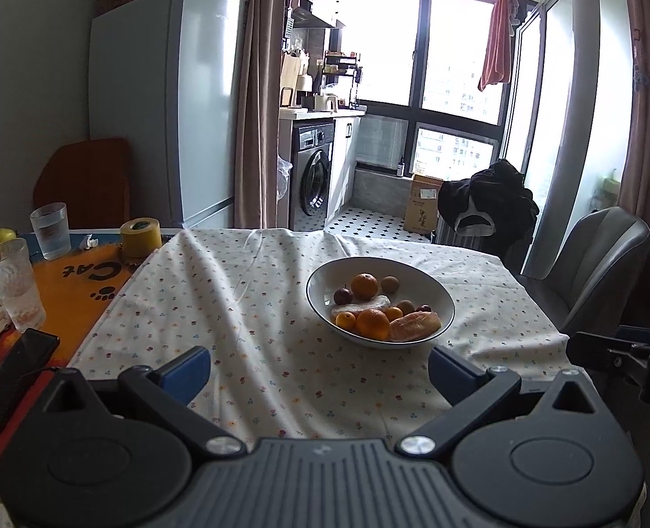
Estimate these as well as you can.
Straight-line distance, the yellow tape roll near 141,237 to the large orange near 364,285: 399 millimeters.
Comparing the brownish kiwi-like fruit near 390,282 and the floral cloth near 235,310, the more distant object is the brownish kiwi-like fruit.
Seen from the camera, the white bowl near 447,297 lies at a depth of 448 millimeters.
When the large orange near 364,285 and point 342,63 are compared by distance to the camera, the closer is the large orange near 364,285.
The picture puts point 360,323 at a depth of 389 millimeters.
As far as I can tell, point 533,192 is 1596 millimeters from the camera.
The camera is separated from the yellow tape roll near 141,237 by 530 millimeters.
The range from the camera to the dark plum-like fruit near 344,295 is 455 millimeters.
